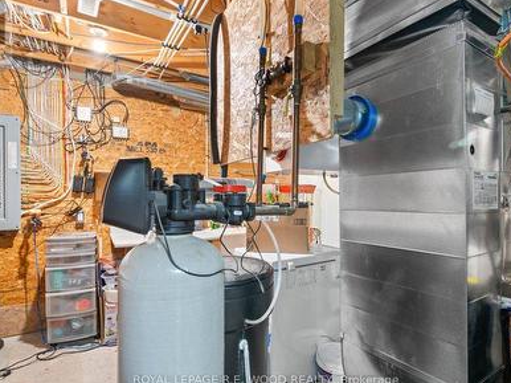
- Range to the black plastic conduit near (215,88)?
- The black plastic conduit near (215,88) sits about 184.5 cm away.
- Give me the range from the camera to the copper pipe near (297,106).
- Looks like 117.7 cm.
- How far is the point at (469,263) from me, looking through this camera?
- Around 112.9 cm.
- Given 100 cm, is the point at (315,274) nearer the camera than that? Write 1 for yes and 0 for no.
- 0
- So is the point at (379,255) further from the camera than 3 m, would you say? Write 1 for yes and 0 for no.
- 0
